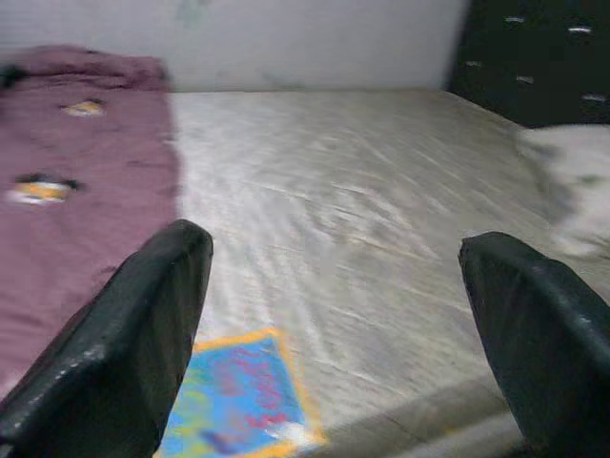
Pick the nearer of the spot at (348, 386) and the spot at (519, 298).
the spot at (519, 298)
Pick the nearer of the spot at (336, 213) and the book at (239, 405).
the book at (239, 405)
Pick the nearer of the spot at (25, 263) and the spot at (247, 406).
the spot at (247, 406)
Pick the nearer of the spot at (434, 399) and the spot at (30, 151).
the spot at (434, 399)
